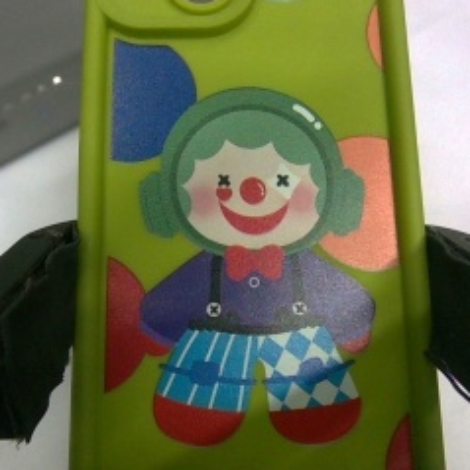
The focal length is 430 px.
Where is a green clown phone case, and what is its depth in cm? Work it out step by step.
Pixel: (250, 364)
Edges: (81, 234), (421, 234)
Size in the image = 421 - 81 = 340 px
True size ≈ 6.8 cm
Depth = focal length × true size / size in the image = 430 × 6.8 / 340 = 8.6 cm
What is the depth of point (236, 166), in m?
0.09
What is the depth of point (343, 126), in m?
0.09
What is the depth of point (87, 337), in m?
0.08
